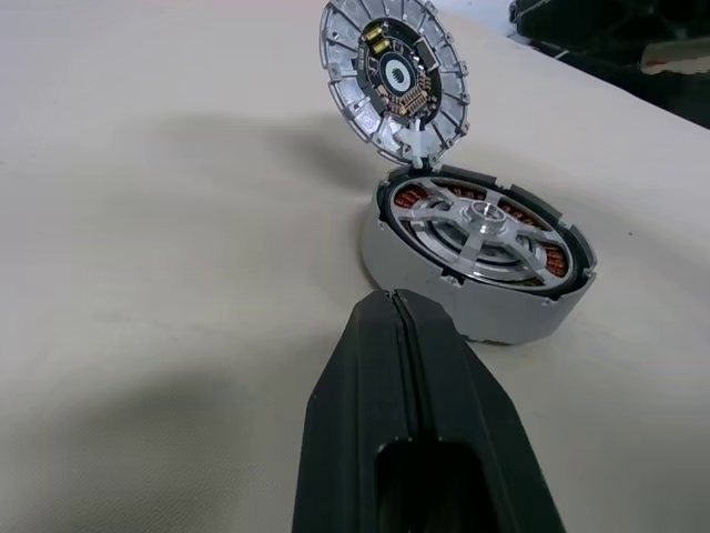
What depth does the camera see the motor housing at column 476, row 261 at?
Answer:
6.5 inches
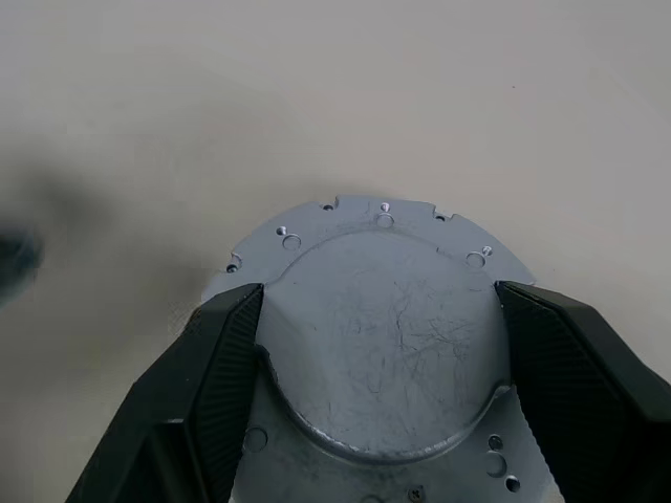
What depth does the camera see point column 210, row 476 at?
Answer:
2.5 inches
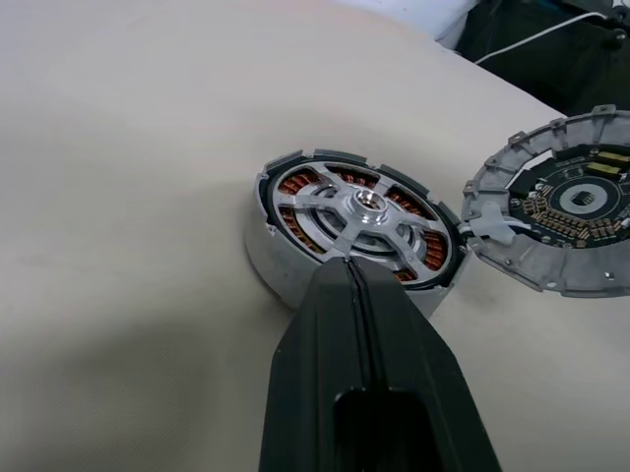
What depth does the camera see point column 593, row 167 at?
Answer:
5.8 inches
